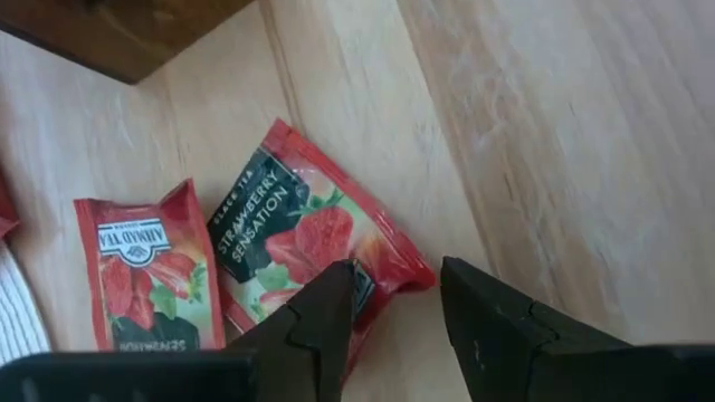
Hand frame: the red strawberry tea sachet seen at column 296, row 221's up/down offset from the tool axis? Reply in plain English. According to the wrist camera, the red strawberry tea sachet seen at column 296, row 221 sits relative to the claw's center line at 1.2cm up.
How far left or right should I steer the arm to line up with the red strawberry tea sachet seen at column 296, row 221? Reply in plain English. The side offset from the fingertips to the red strawberry tea sachet seen at column 296, row 221 works out to 3.0cm left.
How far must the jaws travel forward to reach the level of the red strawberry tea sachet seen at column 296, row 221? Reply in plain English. The approach depth from the fingertips to the red strawberry tea sachet seen at column 296, row 221 is about 0.7cm.
